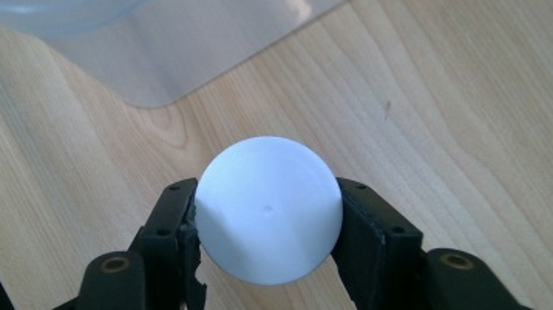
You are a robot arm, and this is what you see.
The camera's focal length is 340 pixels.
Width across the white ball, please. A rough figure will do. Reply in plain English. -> Best guess: 39 millimetres.
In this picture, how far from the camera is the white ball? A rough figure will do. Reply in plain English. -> Approximately 87 millimetres.
